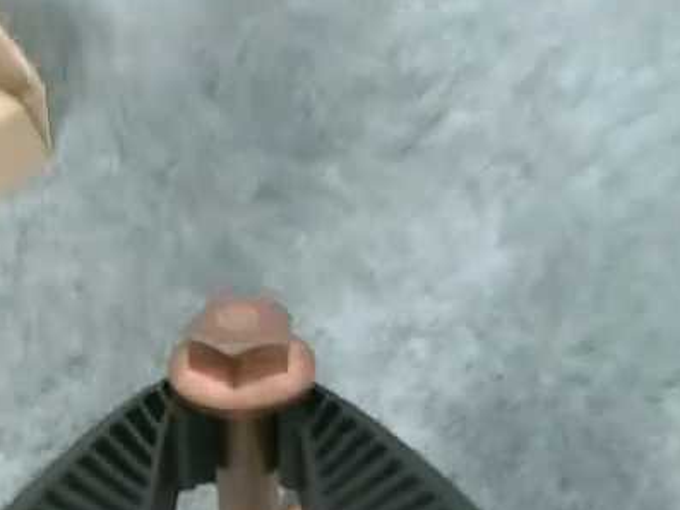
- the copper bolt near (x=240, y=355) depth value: 117 millimeters
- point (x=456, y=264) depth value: 251 millimeters
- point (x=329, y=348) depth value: 242 millimeters
